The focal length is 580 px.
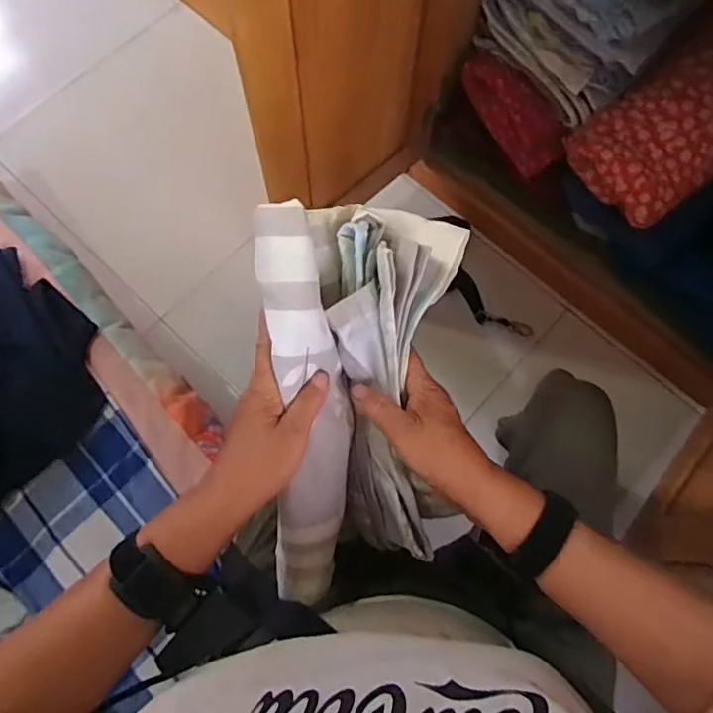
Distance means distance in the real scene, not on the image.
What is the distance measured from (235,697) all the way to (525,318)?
39.17 inches

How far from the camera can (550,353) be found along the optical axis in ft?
3.834

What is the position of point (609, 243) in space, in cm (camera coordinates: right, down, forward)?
(47.2, -21.2, 107.6)

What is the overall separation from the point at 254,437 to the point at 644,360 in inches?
36.44

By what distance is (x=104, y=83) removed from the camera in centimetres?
124.2

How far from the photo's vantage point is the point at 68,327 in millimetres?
657

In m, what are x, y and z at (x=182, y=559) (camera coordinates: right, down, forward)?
(-0.107, 0.125, 0.355)

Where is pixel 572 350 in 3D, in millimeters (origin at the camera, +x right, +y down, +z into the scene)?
(432, -13, 1150)

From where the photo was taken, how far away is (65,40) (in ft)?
5.684

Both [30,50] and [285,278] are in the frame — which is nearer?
[285,278]

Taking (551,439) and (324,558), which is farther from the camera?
(551,439)

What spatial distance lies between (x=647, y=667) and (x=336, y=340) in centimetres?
29.2

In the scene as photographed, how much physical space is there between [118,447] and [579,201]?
911 millimetres

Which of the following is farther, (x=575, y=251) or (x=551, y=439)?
(x=575, y=251)

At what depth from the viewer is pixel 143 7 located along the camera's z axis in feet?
5.626

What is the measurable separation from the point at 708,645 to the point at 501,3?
91.2 cm

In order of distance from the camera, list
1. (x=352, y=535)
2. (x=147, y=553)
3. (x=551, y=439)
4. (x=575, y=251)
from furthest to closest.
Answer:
(x=575, y=251)
(x=551, y=439)
(x=352, y=535)
(x=147, y=553)

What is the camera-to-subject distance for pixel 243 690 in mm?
326

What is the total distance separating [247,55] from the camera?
2.076 ft

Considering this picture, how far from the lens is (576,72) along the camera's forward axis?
2.931 feet

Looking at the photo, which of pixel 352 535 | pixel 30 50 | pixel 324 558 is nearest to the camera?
pixel 324 558

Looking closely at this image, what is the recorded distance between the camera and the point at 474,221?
117.2 centimetres

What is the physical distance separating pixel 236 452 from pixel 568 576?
0.229 meters
